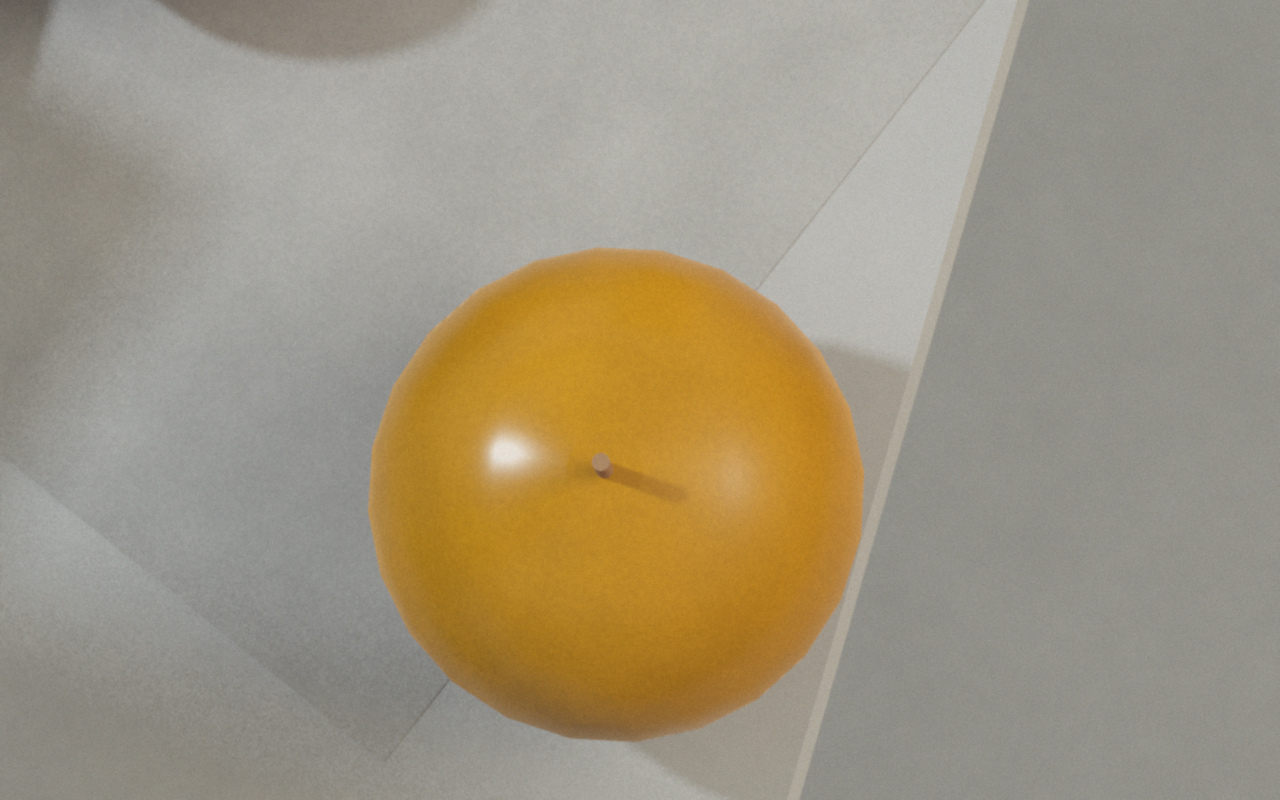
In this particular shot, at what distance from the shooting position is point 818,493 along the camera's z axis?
406 mm

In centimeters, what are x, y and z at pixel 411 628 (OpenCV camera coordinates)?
(-3.5, 3.5, 41.9)

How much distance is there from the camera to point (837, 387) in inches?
16.69

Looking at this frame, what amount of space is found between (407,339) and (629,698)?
9.3 cm

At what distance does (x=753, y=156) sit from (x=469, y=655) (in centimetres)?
11.1

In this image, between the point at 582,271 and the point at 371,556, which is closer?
the point at 582,271

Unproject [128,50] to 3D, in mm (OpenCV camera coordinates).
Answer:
(-89, -61, 479)

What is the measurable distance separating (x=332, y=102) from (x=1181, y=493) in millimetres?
971

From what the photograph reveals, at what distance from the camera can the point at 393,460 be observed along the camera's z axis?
412 millimetres

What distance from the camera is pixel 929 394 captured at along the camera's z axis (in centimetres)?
139.8

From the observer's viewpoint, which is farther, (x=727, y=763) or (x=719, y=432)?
(x=727, y=763)

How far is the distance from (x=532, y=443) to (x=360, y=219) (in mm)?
91

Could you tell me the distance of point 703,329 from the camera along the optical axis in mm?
404

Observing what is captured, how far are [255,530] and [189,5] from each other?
93mm

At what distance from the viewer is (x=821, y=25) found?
474 millimetres

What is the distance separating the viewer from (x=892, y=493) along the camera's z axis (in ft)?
4.566

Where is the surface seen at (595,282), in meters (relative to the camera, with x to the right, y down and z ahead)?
(-0.007, -0.017, 0.409)

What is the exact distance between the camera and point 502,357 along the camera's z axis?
1.322 feet

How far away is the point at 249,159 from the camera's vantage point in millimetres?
475

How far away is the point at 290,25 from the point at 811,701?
147mm
